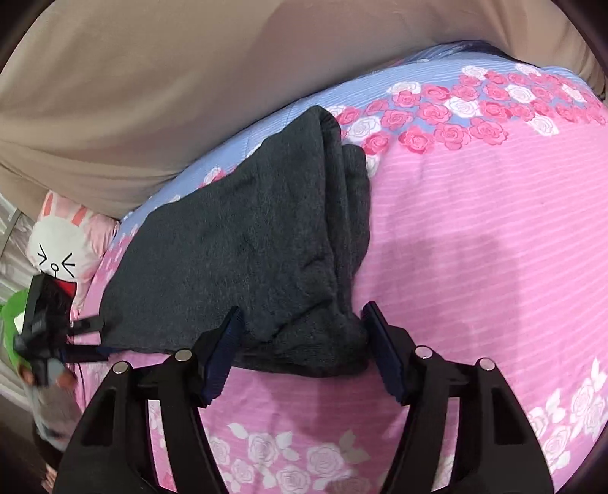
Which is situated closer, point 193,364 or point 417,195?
point 193,364

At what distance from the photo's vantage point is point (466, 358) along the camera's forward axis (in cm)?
8.1

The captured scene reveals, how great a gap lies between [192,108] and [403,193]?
321 mm

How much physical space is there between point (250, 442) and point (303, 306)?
0.300 ft

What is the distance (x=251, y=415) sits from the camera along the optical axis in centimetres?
10.9

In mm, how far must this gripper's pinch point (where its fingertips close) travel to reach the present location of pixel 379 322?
49

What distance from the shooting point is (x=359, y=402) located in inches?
3.60

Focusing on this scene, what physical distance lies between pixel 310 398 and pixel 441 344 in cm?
7.1

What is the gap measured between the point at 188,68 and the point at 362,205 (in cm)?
28.7

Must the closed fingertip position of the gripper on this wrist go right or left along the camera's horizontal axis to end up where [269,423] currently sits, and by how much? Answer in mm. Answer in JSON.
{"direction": "left", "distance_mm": 20}

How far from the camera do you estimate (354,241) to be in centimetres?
13.1

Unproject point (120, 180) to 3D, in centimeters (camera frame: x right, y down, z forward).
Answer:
(-43.5, -16.2, 41.3)

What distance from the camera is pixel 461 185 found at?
0.12 metres

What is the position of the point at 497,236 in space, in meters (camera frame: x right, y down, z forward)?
(0.109, -0.006, 0.098)

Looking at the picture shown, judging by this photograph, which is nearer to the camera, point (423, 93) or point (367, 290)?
point (367, 290)

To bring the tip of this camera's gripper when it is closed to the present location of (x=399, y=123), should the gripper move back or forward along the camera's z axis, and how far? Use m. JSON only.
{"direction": "forward", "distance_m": 0.049}

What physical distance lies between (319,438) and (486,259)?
127 millimetres

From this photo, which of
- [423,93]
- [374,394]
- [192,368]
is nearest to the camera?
[192,368]

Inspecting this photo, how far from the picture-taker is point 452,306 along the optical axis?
3.81 inches

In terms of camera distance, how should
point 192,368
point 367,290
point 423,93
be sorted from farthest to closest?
1. point 423,93
2. point 367,290
3. point 192,368

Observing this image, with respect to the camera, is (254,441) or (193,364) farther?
(254,441)

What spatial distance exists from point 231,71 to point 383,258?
296 mm

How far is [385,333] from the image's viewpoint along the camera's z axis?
8.5 cm

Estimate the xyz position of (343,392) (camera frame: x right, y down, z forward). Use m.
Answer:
(0.019, 0.070, 0.098)

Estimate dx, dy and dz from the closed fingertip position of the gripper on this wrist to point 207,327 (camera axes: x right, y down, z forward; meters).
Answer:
(-0.068, 0.018, 0.017)

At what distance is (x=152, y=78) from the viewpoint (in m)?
0.20

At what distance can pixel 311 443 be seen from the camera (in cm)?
8.8
